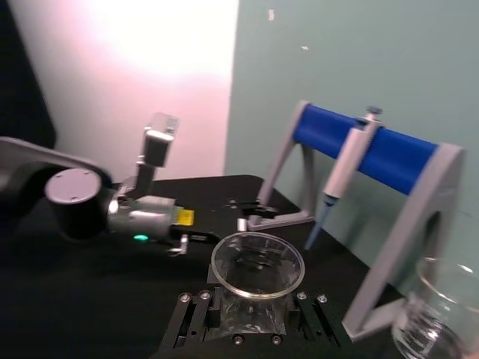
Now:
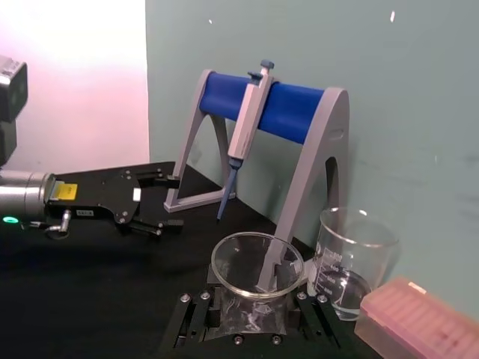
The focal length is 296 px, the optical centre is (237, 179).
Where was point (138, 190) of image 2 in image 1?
[242, 220]
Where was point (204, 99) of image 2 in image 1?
[299, 130]
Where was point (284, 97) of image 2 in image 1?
[390, 144]
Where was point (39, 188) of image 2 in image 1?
[167, 215]
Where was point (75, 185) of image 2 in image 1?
[192, 212]
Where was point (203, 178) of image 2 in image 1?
[282, 198]
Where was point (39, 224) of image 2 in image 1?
[156, 238]
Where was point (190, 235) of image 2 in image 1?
hidden
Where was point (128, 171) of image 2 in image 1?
[233, 200]
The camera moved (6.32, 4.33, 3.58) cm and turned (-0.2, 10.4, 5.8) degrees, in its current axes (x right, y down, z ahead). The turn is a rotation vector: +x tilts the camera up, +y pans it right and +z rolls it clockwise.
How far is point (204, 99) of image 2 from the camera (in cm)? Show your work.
Match in image 1: (299, 130)
Lens distortion: small
Without the rotation = (299, 130) rotated by (0.2, -10.4, -5.8) degrees = (239, 127)
Disparity in x = 239 - 204 = 35 px
Pixels from centre = 239 - 237 = 2 px
Depth = (focal length · move right - pixels from centre · move ahead) / disparity = (296 · 6.32 - 2 · 3.58) / 35 = (1870.72 - 7.16) / 35 = 1863.56 / 35 = 53.2 cm
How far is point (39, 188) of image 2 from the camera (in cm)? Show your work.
Match in image 1: (167, 215)
Lens distortion: small
Without the rotation = (167, 215) rotated by (0.2, -10.4, -5.8) degrees = (112, 226)
Disparity in x = 112 - 39 = 73 px
Pixels from centre = 112 - 237 = -125 px
Depth = (focal length · move right - pixels from centre · move ahead) / disparity = (296 · 6.32 - (-125) · 3.58) / 73 = (1870.72 - (-447.5)) / 73 = 2318.22 / 73 = 31.8 cm
